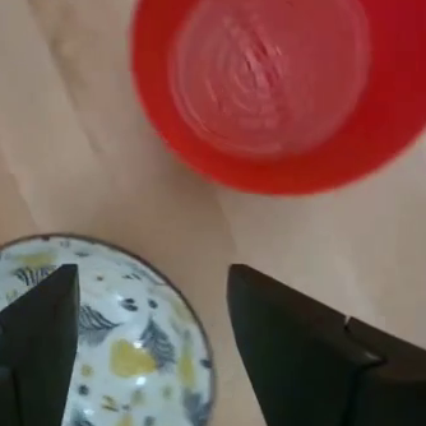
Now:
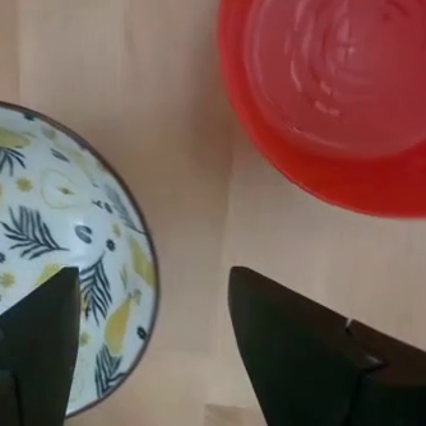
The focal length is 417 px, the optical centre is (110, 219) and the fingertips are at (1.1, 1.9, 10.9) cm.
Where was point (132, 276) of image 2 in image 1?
[179, 323]
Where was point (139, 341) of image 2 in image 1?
[206, 372]
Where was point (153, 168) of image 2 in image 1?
[158, 230]
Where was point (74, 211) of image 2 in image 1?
[112, 290]
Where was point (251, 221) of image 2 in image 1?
[258, 242]
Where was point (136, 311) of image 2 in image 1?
[194, 351]
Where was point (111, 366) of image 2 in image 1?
[194, 402]
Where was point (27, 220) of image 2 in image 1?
[81, 314]
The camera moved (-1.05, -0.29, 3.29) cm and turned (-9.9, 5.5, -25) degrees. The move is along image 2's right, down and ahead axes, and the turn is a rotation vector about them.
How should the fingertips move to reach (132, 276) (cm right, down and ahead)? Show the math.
Match in image 1: (179, 323)
Lens distortion: small
Corrected for the turn = (179, 323) rotated by (9.9, -5.5, 25) degrees = (105, 261)
Disparity in x = 105 − 132 = -27 px
Pixels from centre = 105 − 110 = -5 px
Depth = (focal length × move right − pixels from centre × move ahead) ÷ disparity = (417 × (-1.05) − (-5) × 3.29) ÷ (-27) = (-437.85 − (-16.45)) ÷ (-27) = -421.4 ÷ (-27) = 15.6 cm
Right of the camera = (x − centre x) × depth ÷ focal length = (132 − 110) × 15.6 ÷ 417 = 0.8 cm
Down from the camera = (y − centre y) × depth ÷ focal length = (276 − 219) × 15.6 ÷ 417 = 2.1 cm
From the fingertips = (right, down, depth) − fingertips = (0.8, 2.1, 15.6) − (1.1, 1.9, 10.9) = (-0.3, 0.2, 4.7) cm
If I closed now, would that point be between the fingertips? no
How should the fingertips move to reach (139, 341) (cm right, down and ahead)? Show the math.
Match in image 1: (206, 372)
Lens distortion: small
Corrected for the turn = (206, 372) rotated by (9.9, -5.5, 25) degrees = (108, 311)
Disparity in x = 108 − 139 = -31 px
Pixels from centre = 108 − 110 = -2 px
Depth = (focal length × move right − pixels from centre × move ahead) ÷ disparity = (417 × (-1.05) − (-2) × 3.29) ÷ (-31) = (-437.85 − (-6.58)) ÷ (-31) = -431.27 ÷ (-31) = 13.9 cm
Right of the camera = (x − centre x) × depth ÷ focal length = (139 − 110) × 13.9 ÷ 417 = 1.0 cm
Down from the camera = (y − centre y) × depth ÷ focal length = (341 − 219) × 13.9 ÷ 417 = 4.1 cm
From the fingertips = (right, down, depth) − fingertips = (1.0, 4.1, 13.9) − (1.1, 1.9, 10.9) = (-0.1, 2.2, 3.0) cm
If I closed now, would that point be between the fingertips? no
